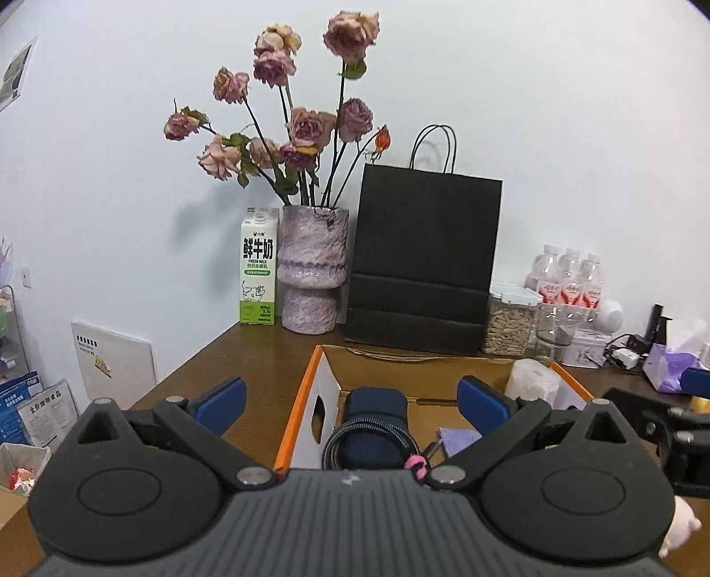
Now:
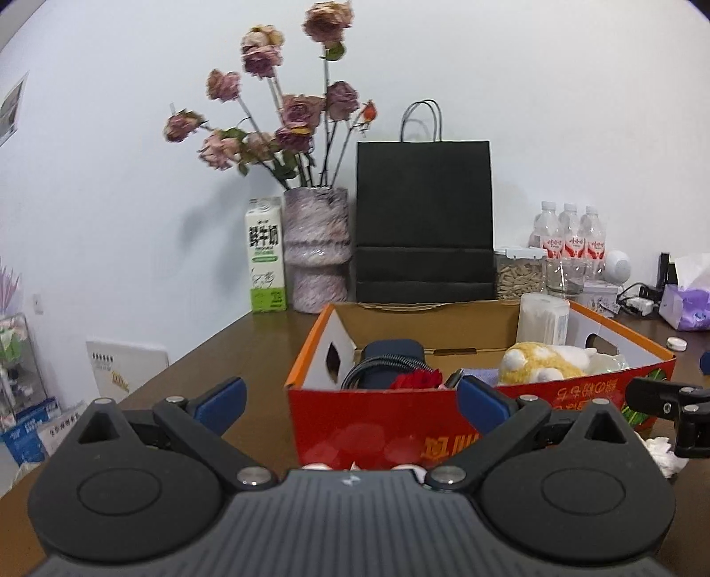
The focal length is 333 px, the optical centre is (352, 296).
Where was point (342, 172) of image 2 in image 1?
[346, 193]
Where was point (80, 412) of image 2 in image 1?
[61, 390]
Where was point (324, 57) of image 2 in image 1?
[342, 73]
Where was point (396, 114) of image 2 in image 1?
[409, 137]
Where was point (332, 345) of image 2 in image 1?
[319, 398]
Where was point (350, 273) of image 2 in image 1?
[342, 296]
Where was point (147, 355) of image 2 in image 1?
[131, 345]
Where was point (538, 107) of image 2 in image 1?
[557, 144]
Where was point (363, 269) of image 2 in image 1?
[356, 296]
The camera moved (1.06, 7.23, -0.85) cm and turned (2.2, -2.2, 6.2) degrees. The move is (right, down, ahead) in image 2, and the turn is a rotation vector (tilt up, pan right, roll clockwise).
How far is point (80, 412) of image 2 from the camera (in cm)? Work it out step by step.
In image 1: (61, 390)
Lens distortion: too large to triangulate
Estimated depth ≈ 96.9 cm
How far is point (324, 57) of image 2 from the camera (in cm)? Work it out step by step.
In image 1: (342, 73)
Lens distortion: too large to triangulate
Estimated depth ≈ 42.1 cm
